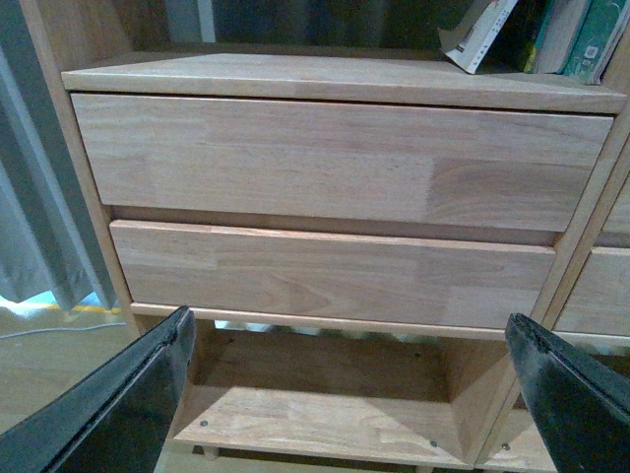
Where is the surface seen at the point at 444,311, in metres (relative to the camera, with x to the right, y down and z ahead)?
(0.173, 0.094, 0.520)

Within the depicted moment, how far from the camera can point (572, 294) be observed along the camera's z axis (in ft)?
1.614

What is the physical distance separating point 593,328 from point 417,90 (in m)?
0.406

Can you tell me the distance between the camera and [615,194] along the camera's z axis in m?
0.414

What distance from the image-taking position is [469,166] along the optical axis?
0.409 m

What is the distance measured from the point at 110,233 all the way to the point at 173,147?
15.9cm

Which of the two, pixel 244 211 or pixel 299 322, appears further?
pixel 299 322

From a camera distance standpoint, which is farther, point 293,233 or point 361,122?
point 293,233

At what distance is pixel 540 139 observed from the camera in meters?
0.390

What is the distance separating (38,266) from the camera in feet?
3.727

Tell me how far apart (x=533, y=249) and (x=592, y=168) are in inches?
4.28

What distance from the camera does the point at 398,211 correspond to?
44.5 centimetres

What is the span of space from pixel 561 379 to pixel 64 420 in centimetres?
9.4

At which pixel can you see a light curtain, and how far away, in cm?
(39, 197), 100.2 cm

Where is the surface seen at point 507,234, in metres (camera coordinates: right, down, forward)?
(0.228, -0.008, 0.461)

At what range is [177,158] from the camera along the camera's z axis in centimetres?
43.3

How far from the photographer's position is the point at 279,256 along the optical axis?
491 mm

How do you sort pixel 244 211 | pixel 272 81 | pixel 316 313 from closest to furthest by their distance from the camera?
1. pixel 272 81
2. pixel 244 211
3. pixel 316 313
